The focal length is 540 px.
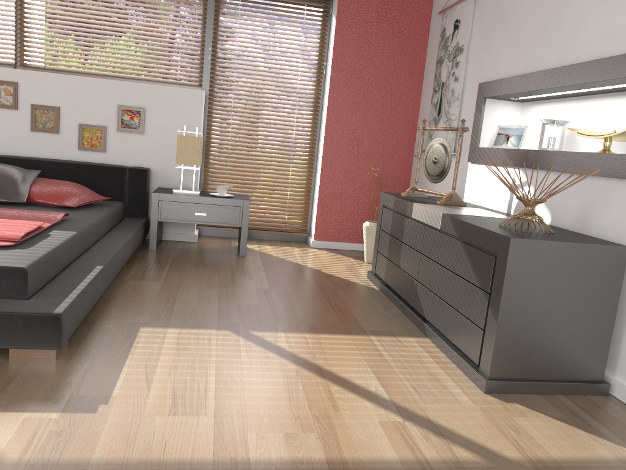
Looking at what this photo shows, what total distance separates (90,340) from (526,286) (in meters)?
1.74

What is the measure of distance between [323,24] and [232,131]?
1191 millimetres

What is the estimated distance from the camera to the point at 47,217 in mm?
2939

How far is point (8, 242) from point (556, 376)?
7.66 ft

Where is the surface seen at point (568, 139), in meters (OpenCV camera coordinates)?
(1.42, -0.53, 3.00)

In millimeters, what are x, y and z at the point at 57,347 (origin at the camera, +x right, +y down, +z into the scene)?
(-925, 406, 1960)

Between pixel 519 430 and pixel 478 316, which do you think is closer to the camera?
pixel 519 430

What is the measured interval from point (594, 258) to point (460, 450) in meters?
0.94

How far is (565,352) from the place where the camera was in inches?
83.9

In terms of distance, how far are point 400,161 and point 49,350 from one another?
3.36 m

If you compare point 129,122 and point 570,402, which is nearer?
point 570,402

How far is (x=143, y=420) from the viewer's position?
5.39 ft

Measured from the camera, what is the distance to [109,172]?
4.03m

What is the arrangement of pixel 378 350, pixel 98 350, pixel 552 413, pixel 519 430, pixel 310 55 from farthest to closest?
pixel 310 55
pixel 378 350
pixel 98 350
pixel 552 413
pixel 519 430

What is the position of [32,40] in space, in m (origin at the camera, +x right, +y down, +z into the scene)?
(-2.21, -1.53, 4.26)

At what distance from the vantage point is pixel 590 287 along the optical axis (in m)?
2.10

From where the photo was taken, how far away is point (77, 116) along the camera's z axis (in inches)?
161

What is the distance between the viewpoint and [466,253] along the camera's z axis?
2347 mm

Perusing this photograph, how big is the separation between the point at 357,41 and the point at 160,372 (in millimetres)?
3349

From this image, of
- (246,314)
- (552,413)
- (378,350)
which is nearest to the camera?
(552,413)

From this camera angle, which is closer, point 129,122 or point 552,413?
point 552,413

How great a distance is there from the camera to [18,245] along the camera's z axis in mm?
2386

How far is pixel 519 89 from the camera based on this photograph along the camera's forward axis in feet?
9.95
